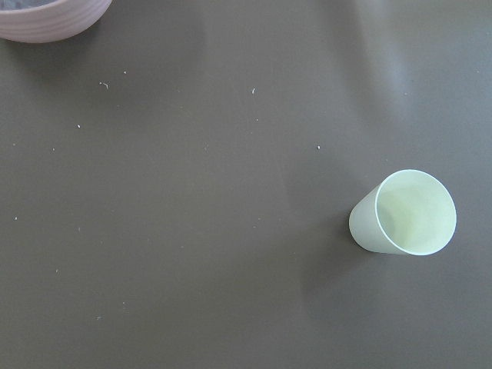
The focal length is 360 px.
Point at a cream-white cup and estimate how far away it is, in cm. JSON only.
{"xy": [405, 217], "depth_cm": 38.2}
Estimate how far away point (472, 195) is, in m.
0.420
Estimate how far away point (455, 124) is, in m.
0.443
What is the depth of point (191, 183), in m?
0.380
